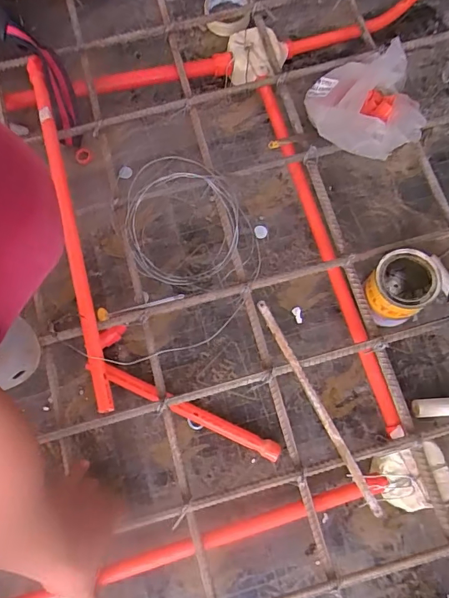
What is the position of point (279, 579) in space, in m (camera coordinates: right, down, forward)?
(0.075, 0.382, 0.567)

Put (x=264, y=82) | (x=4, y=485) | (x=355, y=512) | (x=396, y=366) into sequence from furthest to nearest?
1. (x=264, y=82)
2. (x=396, y=366)
3. (x=355, y=512)
4. (x=4, y=485)

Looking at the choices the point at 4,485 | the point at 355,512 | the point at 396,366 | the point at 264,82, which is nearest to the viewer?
the point at 4,485

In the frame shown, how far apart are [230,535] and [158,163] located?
0.559 m

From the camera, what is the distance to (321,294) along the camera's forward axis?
687mm

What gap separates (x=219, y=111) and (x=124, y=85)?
0.592 feet

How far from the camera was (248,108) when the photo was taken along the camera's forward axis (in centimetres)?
79.8

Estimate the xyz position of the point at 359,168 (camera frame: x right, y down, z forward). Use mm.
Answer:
(232, -225, 757)

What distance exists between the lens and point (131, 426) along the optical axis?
62.5cm

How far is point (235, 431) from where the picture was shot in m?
0.606

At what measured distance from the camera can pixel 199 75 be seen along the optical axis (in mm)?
794

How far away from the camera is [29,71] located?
70.1cm

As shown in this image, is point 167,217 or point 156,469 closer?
point 156,469

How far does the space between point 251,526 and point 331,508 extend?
12.0 cm

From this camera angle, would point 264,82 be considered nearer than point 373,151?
No

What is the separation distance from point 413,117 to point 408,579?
0.672 m

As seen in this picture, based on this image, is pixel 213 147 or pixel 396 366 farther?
pixel 213 147

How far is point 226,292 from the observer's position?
2.029 ft

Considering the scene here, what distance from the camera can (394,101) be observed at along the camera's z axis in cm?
68.5

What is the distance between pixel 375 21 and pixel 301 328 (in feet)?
1.986

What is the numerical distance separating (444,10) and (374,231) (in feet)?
1.768

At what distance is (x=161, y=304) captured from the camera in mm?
610

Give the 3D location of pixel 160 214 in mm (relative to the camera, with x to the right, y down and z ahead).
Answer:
(-109, -142, 721)
